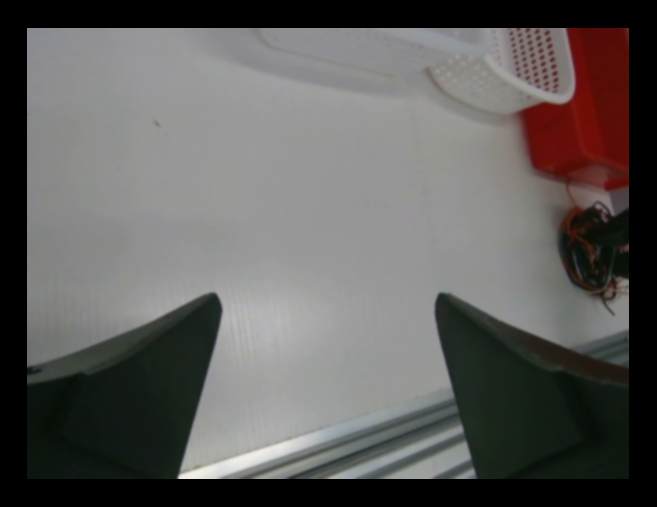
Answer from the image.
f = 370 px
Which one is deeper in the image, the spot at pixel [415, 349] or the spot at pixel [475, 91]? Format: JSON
{"value": "spot at pixel [475, 91]"}
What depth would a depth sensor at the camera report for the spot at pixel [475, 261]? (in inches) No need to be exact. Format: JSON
{"value_in": 19}
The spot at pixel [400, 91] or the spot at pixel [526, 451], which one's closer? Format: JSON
{"value": "spot at pixel [526, 451]"}
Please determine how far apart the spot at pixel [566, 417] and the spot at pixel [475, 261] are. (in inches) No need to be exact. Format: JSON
{"value_in": 17}
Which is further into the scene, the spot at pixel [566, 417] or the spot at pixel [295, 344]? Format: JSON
{"value": "spot at pixel [295, 344]"}
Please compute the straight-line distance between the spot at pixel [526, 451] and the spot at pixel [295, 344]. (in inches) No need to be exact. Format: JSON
{"value_in": 10}
